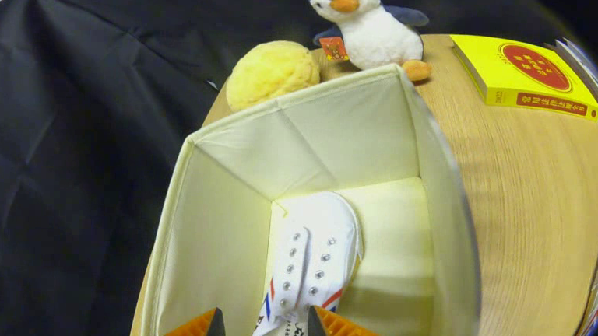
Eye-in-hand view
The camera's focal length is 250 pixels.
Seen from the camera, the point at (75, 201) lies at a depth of 23.6 inches.
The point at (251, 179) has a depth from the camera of 11.7 inches.
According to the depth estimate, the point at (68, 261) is 20.4 inches from the camera.
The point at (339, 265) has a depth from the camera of 8.6 inches.
